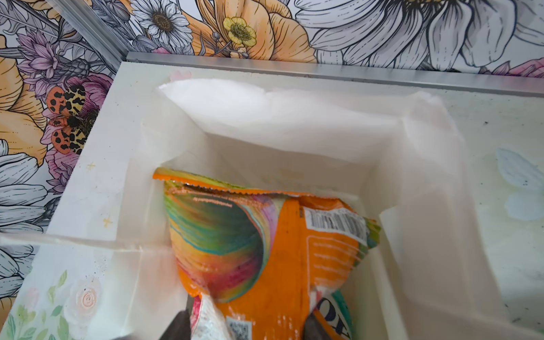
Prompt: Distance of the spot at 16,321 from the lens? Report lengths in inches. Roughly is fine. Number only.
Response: 15

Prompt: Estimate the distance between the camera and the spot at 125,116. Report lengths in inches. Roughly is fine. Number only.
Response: 19

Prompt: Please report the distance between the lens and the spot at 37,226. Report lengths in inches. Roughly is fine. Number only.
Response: 18

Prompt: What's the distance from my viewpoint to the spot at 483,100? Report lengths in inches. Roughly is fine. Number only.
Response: 14

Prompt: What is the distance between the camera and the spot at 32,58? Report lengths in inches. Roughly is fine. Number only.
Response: 16

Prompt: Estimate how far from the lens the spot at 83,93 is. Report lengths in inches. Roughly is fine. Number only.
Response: 20

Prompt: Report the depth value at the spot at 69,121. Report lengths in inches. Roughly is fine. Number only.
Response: 19

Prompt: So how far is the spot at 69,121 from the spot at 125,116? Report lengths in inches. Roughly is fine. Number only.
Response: 6

